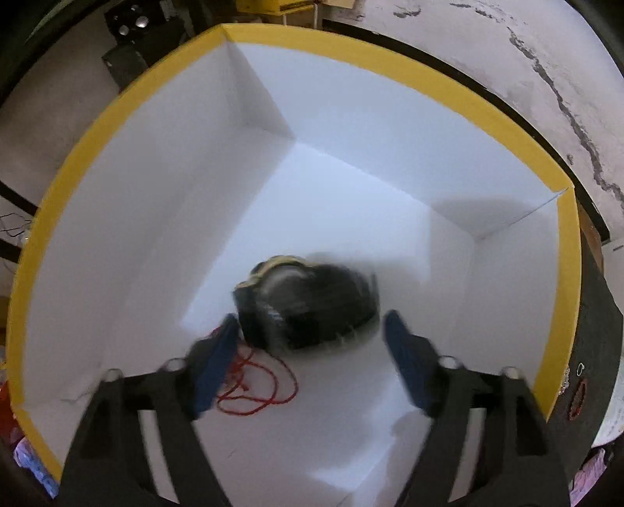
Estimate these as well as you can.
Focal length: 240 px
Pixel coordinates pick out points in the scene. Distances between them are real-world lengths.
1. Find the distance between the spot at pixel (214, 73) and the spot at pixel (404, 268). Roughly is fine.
20 cm
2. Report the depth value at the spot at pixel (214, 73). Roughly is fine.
12 cm
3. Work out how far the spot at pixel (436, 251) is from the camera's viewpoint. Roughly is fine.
17 cm
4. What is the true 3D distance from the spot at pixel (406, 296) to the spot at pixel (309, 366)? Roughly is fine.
8 cm
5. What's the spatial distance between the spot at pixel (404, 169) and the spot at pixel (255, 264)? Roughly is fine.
12 cm
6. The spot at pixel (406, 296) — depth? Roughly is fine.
16 cm
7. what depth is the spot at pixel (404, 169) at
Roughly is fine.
15 cm
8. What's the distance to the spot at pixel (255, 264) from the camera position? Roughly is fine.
16 cm
